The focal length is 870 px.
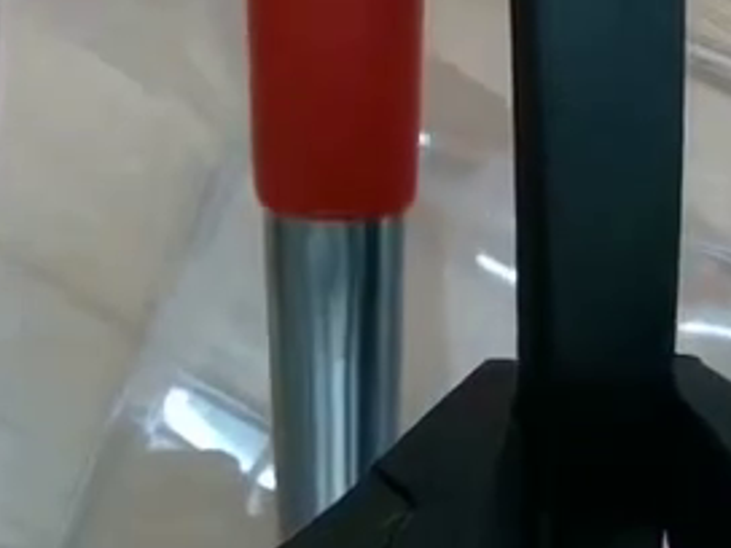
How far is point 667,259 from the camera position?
83 mm

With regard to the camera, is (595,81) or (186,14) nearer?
(595,81)

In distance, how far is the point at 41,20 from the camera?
8.33 inches

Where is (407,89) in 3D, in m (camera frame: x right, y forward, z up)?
(0.005, 0.107, 0.022)

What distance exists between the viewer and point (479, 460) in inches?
3.02

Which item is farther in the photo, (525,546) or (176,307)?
(176,307)

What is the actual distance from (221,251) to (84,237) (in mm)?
29

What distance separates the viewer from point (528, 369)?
8.7 centimetres

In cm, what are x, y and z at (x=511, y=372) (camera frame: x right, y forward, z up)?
(1.7, 10.0, -1.1)

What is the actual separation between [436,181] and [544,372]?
12.5 cm

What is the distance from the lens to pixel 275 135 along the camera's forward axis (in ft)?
0.35

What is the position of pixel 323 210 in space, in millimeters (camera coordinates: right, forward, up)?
(-5, 108, 8)

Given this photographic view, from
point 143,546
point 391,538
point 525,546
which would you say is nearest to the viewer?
point 391,538

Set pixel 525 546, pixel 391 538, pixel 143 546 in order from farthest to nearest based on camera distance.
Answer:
pixel 143 546 > pixel 525 546 > pixel 391 538

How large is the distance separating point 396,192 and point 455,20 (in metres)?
0.12

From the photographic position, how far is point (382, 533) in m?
0.07

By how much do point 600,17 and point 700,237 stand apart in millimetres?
141

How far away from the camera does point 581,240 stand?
0.271ft

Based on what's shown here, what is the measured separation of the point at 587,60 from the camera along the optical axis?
0.260 feet

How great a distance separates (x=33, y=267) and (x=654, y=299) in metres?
0.15

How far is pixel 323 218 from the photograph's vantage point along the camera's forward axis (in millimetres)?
109

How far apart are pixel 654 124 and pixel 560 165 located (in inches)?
0.40
